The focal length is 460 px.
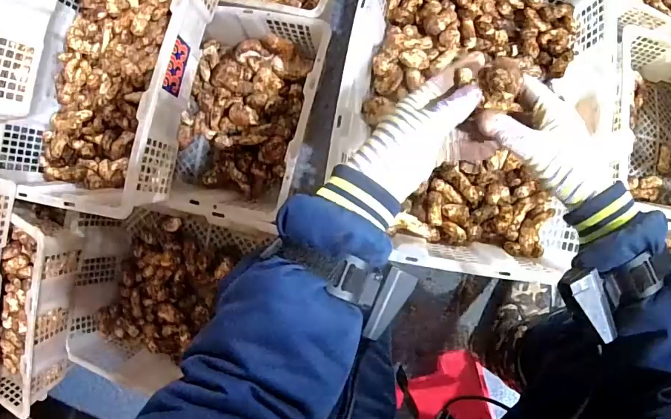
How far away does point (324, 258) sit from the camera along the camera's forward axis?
1.142 feet

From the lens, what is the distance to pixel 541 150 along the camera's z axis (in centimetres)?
35.5

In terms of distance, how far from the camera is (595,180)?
0.34m

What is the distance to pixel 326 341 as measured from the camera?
1.081 ft

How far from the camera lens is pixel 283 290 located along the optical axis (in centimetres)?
32.8

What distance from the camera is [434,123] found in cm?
36.5

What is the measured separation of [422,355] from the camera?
0.86m

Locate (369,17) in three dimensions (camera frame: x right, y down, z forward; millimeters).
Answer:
(39, -263, 583)

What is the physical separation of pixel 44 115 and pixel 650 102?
4.164ft

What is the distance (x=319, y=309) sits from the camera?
0.33 m

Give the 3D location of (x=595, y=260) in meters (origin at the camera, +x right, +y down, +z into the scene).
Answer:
(0.214, 0.040, 0.330)

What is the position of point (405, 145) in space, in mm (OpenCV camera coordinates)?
(56, -52, 364)

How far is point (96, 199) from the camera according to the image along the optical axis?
1.994ft

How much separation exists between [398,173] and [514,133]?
0.11m

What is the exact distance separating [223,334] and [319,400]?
0.289 feet
